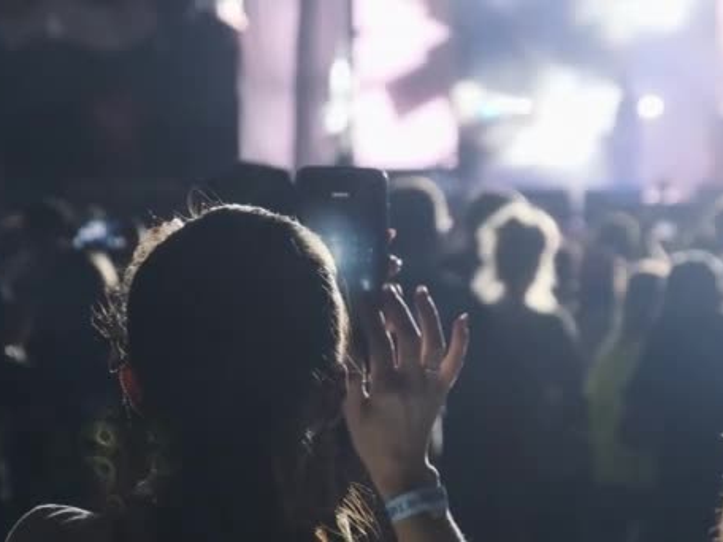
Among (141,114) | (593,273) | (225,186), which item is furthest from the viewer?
(141,114)

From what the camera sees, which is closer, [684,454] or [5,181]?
[684,454]

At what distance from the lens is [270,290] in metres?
1.92

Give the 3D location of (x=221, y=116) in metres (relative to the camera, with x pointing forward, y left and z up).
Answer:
(16.75, 1.61, 1.78)

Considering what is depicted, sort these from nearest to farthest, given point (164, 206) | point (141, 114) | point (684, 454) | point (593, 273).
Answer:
point (684, 454) → point (593, 273) → point (164, 206) → point (141, 114)

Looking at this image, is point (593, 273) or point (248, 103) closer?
point (593, 273)

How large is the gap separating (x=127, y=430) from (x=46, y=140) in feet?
58.0

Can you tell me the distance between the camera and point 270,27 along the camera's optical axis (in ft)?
42.5

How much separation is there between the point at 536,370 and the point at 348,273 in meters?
3.25

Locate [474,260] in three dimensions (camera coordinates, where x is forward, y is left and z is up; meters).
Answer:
(6.12, -0.48, 0.04)

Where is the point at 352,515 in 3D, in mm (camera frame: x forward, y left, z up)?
(2151, 13, -362)

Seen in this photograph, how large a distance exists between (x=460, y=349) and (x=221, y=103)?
48.9 ft

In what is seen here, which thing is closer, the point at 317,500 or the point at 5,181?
the point at 317,500

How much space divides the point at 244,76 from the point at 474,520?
9173mm

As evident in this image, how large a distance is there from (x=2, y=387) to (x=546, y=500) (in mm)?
2278

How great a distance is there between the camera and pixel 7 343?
5.70m

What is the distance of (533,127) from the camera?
27513 millimetres

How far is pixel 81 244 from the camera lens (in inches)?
240

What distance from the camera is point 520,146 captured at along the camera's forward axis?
88.1 feet

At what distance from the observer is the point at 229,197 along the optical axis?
122 inches

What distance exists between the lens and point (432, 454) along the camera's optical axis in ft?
12.3

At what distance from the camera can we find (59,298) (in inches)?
227

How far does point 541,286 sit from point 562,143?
21.7 metres
